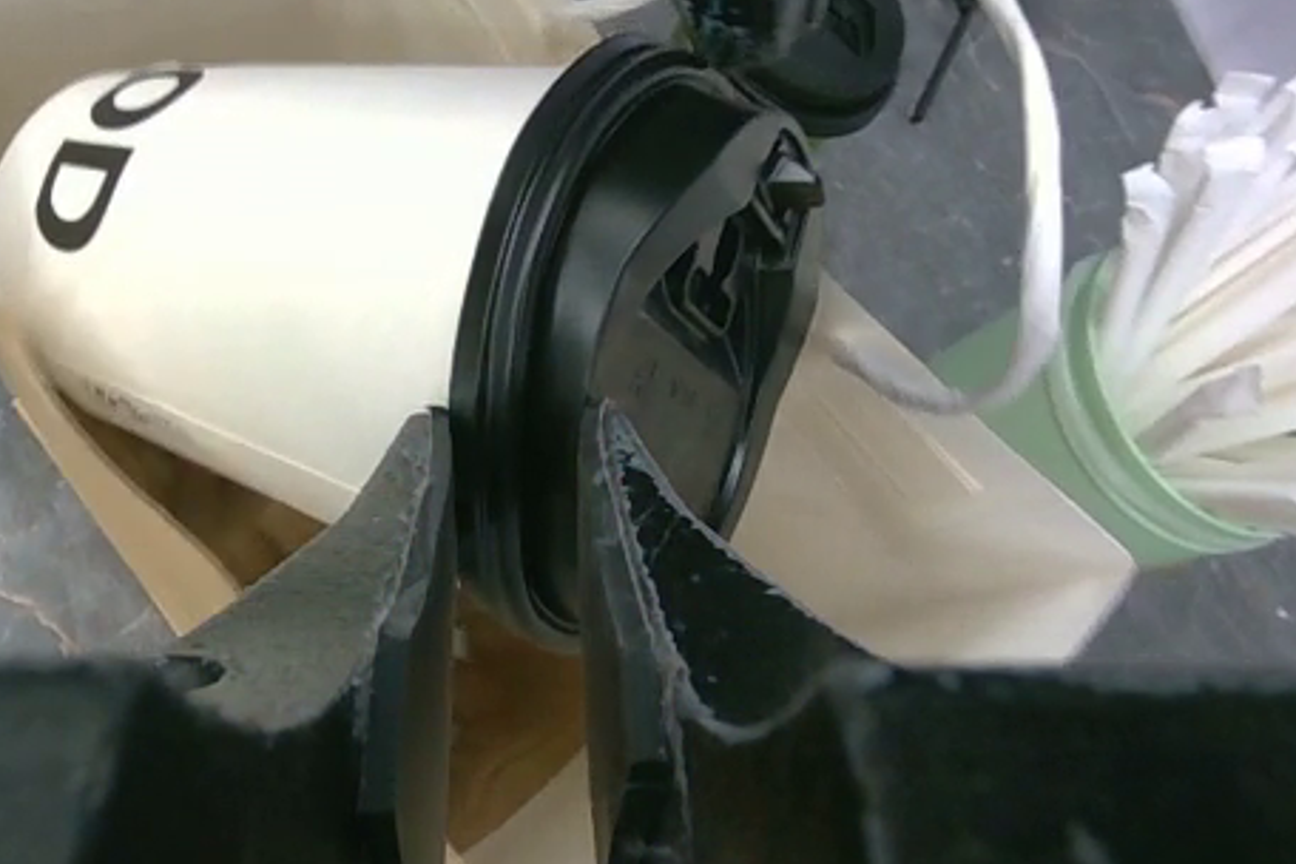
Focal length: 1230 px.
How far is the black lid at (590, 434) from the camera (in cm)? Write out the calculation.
Real span ≈ 7.7 cm
Opposite edges: (523, 631), (715, 75)
Span in the image = √((715 - 523)² + (631 - 75)²) = 588 px
Distance from the camera = focal length × real span / span in the image = 1230 × 7.7 / 588 = 16.1 cm
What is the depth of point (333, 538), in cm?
10.3
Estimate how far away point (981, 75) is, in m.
0.655
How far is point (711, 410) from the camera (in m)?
0.177
